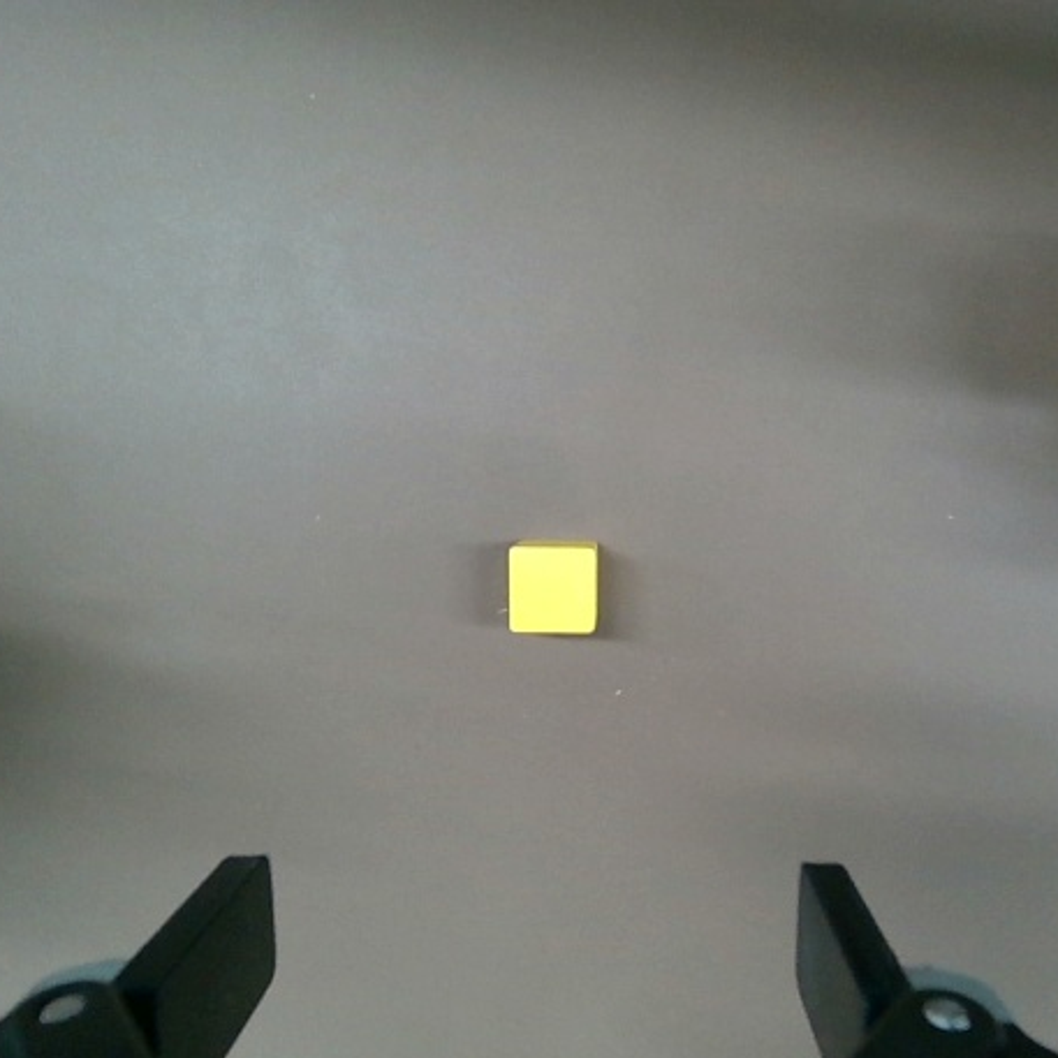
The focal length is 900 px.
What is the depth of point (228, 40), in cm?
53.7
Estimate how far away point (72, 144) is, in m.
0.546
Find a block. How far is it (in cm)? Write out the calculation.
Position in the image: (556, 589)
Endpoints: (555, 540), (555, 635)
Size in the image = 635 - 540 = 95 px
Real size ≈ 5.7 cm
Depth = focal length × real size / size in the image = 900 × 5.7 / 95 = 54.0 cm
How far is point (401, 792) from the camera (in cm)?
58.7
